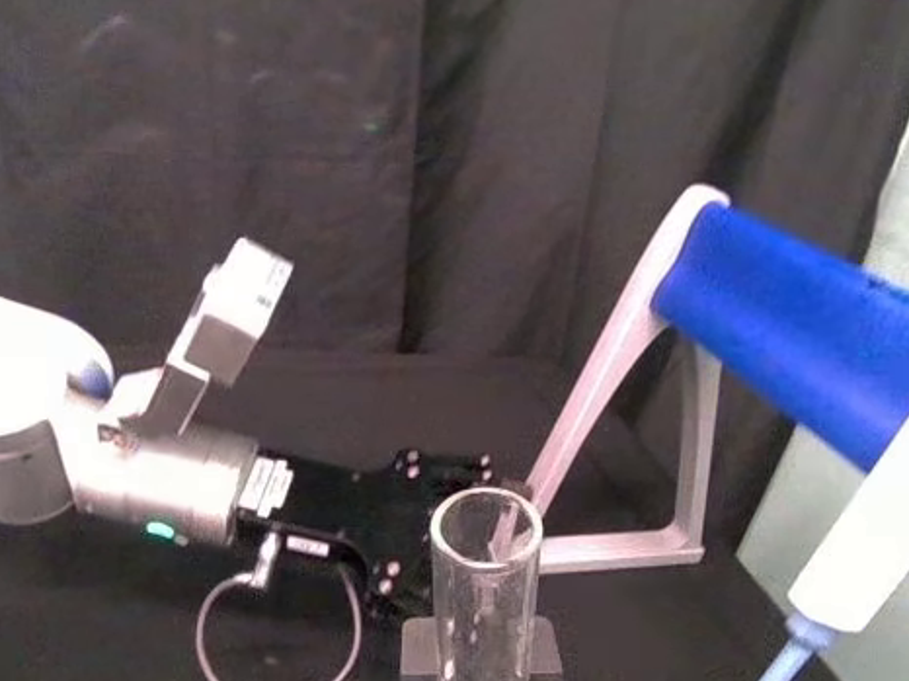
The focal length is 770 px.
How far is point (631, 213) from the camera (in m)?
0.81
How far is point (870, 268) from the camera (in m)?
0.83
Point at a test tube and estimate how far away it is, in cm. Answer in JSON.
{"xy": [488, 529], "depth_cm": 13.2}
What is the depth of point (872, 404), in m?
0.31
